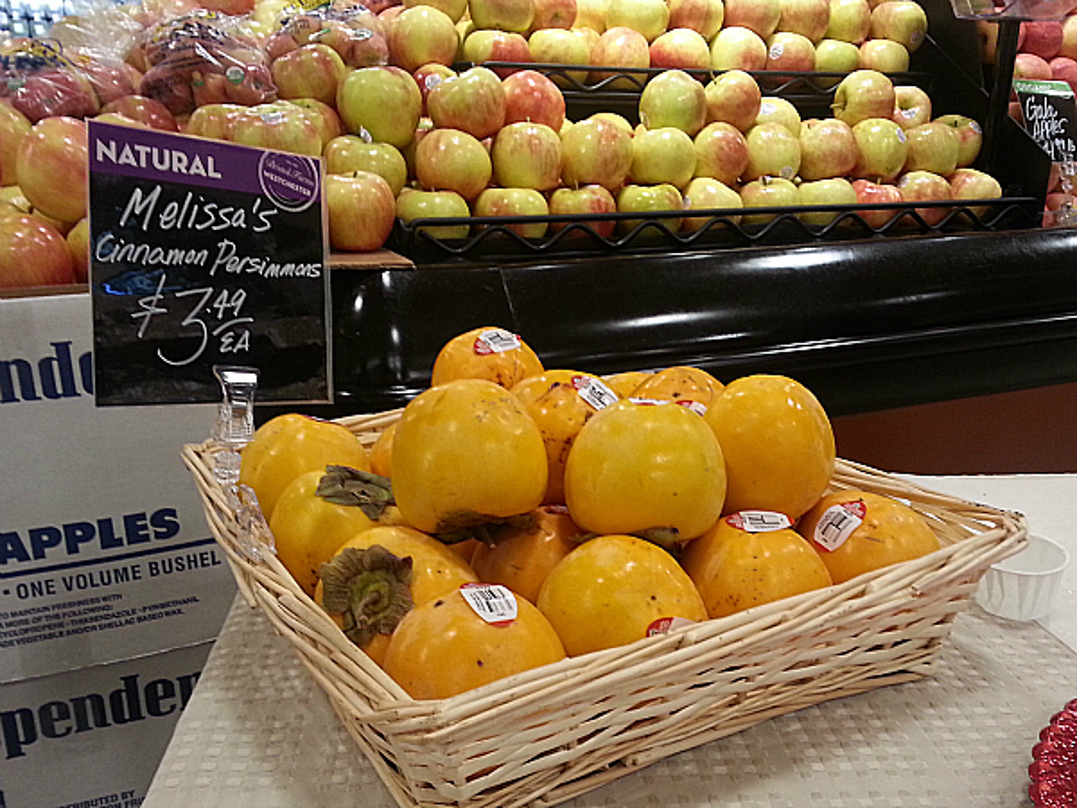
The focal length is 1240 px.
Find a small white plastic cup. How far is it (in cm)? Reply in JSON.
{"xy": [1024, 580], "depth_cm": 66.8}
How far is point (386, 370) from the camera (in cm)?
94.2
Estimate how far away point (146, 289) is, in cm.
72.6
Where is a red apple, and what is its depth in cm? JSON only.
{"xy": [54, 167], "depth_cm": 87.6}
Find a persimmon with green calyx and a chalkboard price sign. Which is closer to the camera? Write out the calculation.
Persimmon with green calyx: pixel (647, 473), depth ≈ 56.7 cm
Chalkboard price sign: pixel (203, 268), depth ≈ 74.0 cm
Comparison: 56.7 < 74.0
Closer to the camera: persimmon with green calyx
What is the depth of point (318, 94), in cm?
112.2
